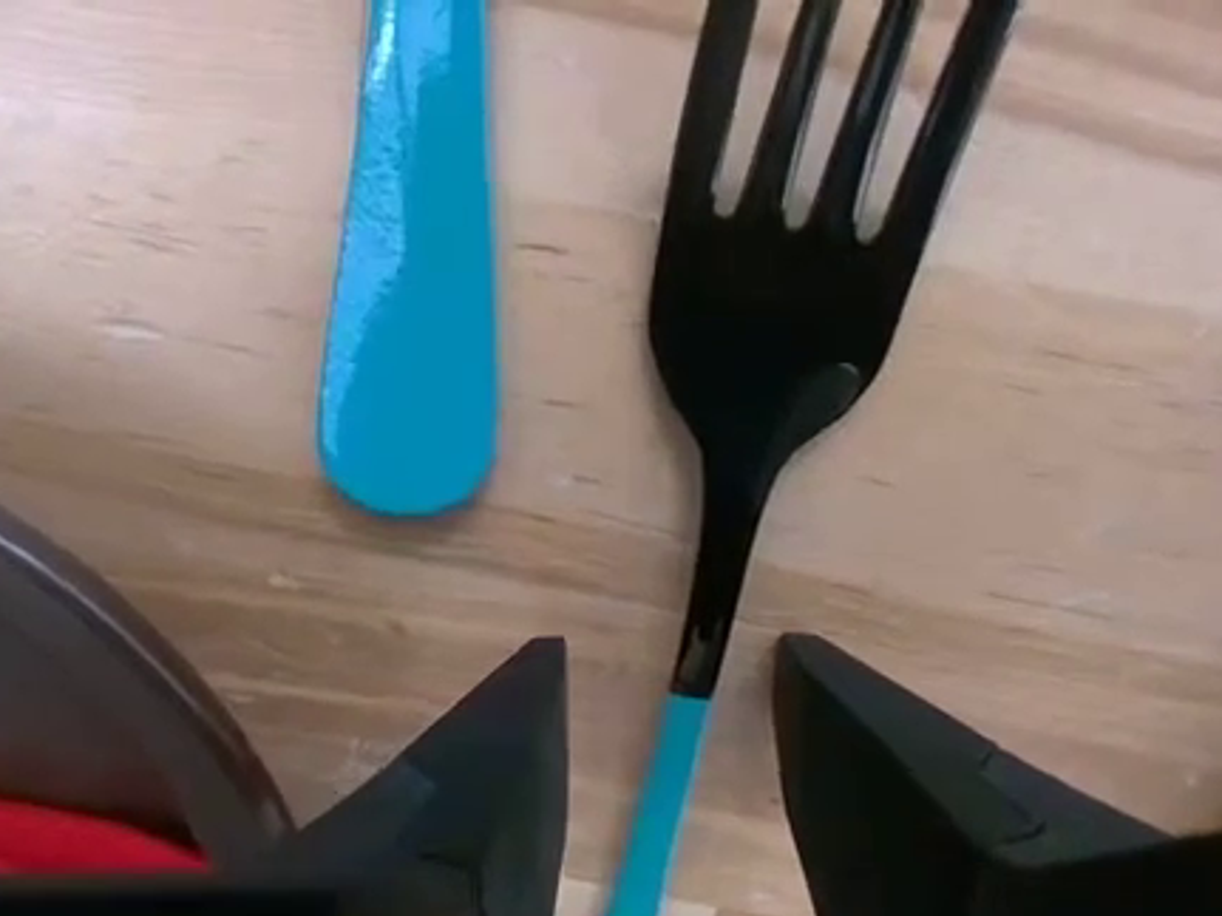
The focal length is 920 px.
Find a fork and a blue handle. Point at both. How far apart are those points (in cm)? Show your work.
Fork: at (781, 293), depth ≈ 9.2 cm
Blue handle: at (409, 336), depth ≈ 9.6 cm
Offset across the image ≈ 3.8 cm
Depth offset = 9.6 - 9.2 = 0.4 cm
Total distance = √(offset across the image² + depth offset²) = √(3.8² + 0.4²) = 3.8 cm
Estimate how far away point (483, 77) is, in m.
0.09
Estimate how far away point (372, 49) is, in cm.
8.8
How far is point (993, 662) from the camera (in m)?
0.10
